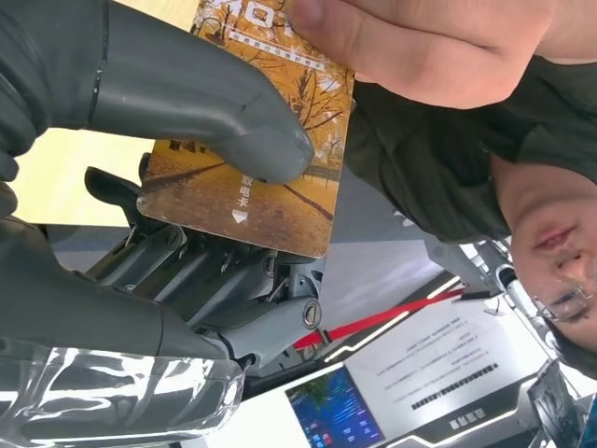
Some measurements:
Query: am i right that the point at (130, 147) is further from camera than the point at (342, 222)
Reply YES or NO.
Result: NO
Query: Which of these is closer to the viewer: the point at (83, 250) or the point at (76, 178)?
Result: the point at (76, 178)
Query: Between the point at (342, 222) and the point at (83, 250), how far is it?
Result: 1.92 m
